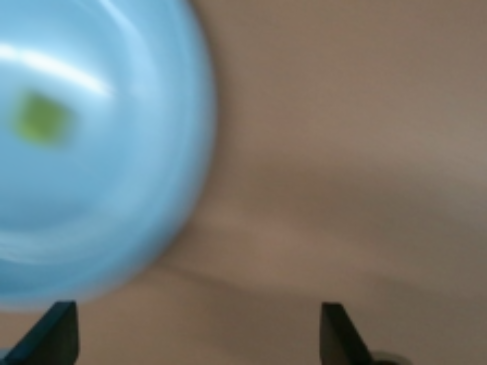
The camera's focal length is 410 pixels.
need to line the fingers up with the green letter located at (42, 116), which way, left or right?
left
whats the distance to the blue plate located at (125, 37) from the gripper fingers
13.9 centimeters
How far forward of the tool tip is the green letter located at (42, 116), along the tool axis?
5.2 centimeters
